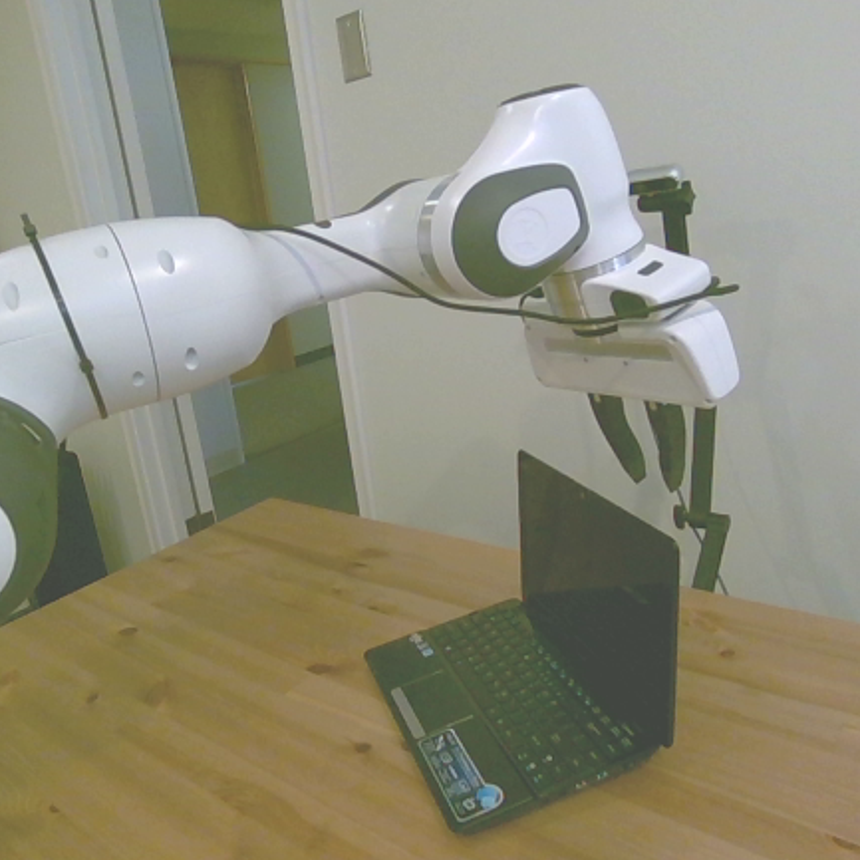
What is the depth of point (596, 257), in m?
0.577
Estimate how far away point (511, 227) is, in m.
0.519
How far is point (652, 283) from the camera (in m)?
0.560
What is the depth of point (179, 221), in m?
0.447
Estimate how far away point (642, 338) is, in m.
0.598
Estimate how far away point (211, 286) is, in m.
0.433
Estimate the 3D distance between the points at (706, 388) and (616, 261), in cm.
11.4
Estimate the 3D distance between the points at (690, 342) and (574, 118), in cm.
17.8
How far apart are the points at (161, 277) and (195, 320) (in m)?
0.029
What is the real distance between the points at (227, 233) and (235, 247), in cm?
1.0
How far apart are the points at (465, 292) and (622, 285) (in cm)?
11.8
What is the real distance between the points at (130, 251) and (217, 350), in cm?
7.1
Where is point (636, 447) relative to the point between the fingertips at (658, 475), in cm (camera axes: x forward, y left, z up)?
1.4, 1.5, 2.4
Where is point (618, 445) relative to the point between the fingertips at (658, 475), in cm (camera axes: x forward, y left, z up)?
0.5, 3.4, 2.6
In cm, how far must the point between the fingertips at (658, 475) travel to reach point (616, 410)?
7.0
